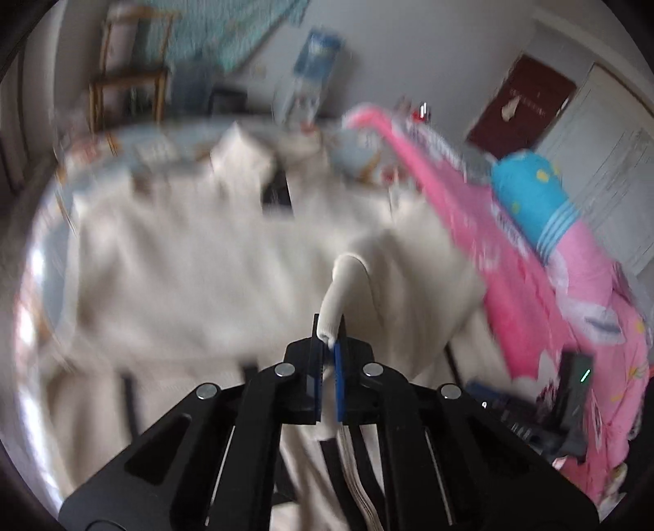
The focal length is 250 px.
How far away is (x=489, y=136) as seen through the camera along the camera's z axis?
2216 mm

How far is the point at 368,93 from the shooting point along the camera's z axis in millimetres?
1811

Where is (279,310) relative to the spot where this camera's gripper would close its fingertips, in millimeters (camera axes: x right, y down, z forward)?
(-46, 12, 104)

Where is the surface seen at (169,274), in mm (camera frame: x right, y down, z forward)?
(-147, 12, 199)

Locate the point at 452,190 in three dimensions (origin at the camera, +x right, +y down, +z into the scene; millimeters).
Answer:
(333, -191, 590)

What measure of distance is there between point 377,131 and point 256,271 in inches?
23.18

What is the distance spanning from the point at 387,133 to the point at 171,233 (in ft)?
2.13

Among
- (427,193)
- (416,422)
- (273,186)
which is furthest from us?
(427,193)

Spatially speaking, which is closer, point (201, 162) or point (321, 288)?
point (321, 288)

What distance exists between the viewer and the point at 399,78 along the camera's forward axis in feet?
5.73

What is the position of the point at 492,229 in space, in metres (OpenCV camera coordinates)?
(0.458, -0.090, 0.584)

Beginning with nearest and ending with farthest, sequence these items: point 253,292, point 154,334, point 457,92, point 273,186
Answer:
point 154,334 < point 253,292 < point 273,186 < point 457,92

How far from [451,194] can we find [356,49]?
68.66 inches

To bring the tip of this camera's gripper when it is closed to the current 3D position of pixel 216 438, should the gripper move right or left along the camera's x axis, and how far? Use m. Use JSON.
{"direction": "left", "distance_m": 0.032}

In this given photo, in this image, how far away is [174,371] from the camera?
0.16 m

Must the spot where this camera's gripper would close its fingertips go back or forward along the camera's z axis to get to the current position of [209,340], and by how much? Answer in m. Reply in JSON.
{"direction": "forward", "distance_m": 0.053}

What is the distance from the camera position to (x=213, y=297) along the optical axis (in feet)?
0.70

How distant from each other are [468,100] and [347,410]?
10.568ft

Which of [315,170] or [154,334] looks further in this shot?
[315,170]

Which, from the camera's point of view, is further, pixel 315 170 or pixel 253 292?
pixel 315 170

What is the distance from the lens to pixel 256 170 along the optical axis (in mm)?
302

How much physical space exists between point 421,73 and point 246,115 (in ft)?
5.39

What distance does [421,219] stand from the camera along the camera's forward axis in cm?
34.6

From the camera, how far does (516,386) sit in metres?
0.17

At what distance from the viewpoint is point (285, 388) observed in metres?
0.07

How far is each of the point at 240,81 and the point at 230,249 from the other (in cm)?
181.2

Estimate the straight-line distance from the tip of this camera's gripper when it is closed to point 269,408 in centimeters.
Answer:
7.2
